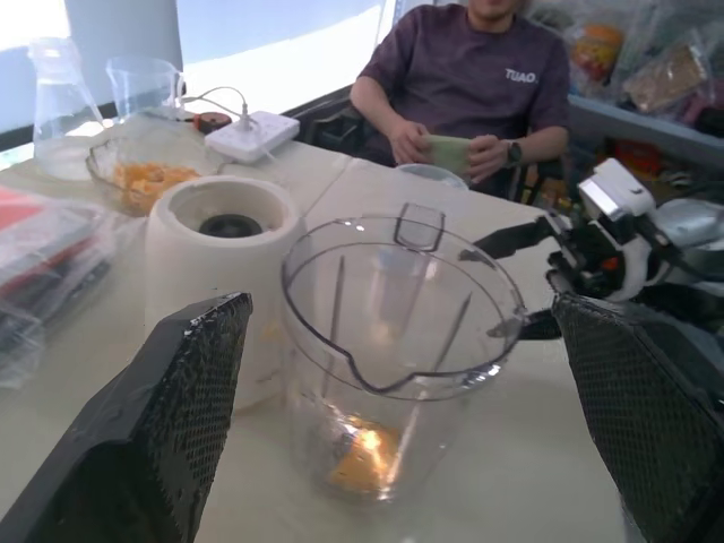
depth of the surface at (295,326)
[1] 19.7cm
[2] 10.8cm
1
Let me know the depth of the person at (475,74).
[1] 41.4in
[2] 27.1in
1
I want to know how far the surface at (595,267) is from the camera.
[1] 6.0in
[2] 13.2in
2
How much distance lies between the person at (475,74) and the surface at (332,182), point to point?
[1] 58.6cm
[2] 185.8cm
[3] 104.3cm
1
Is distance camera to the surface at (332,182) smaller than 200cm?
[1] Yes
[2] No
1
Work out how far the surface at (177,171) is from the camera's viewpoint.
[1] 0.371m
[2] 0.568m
2
